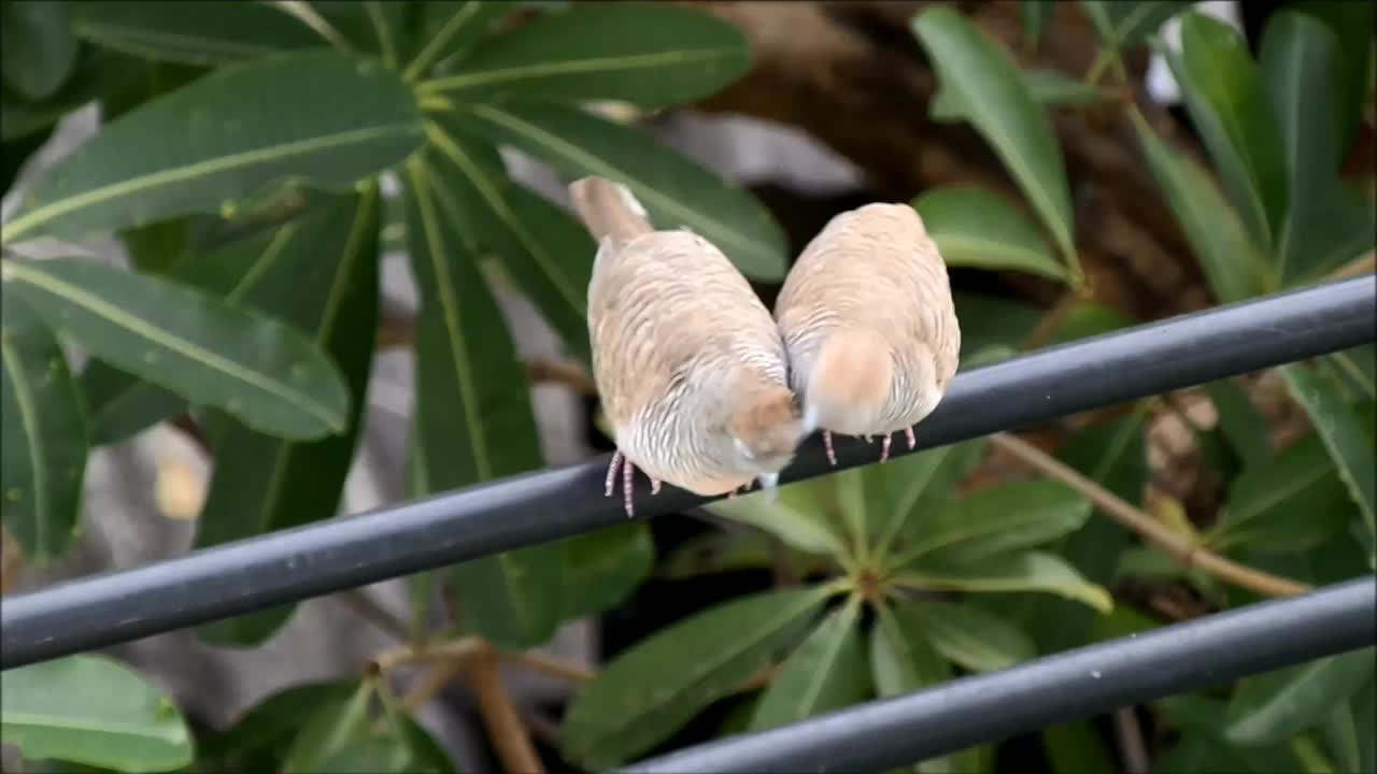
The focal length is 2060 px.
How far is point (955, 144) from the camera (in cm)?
122.9
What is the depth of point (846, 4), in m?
1.152
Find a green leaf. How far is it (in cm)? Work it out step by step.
Location: (473, 415)
Edge pixels: (416, 158), (524, 646)
Size in pixels = sqrt((524 - 416)**2 + (646 - 158)**2) = 500 px
Real size ~ 22.7 cm
Depth = focal length * real size / size in pixels = 2060 * 22.7 / 500 = 93.5 cm
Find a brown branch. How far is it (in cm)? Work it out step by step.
Location: (1150, 524)
Edge pixels: (990, 439), (1304, 592)
Size in pixels = sqrt((1304 - 990)**2 + (592 - 439)**2) = 349 px
Real size ~ 15.6 cm
Depth = focal length * real size / size in pixels = 2060 * 15.6 / 349 = 92.1 cm
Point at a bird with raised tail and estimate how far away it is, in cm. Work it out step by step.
Location: (682, 354)
Edge pixels: (602, 177), (740, 486)
Size in pixels = sqrt((740 - 602)**2 + (486 - 177)**2) = 338 px
Real size ~ 10.4 cm
Depth = focal length * real size / size in pixels = 2060 * 10.4 / 338 = 63.4 cm
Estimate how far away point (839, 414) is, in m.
0.559
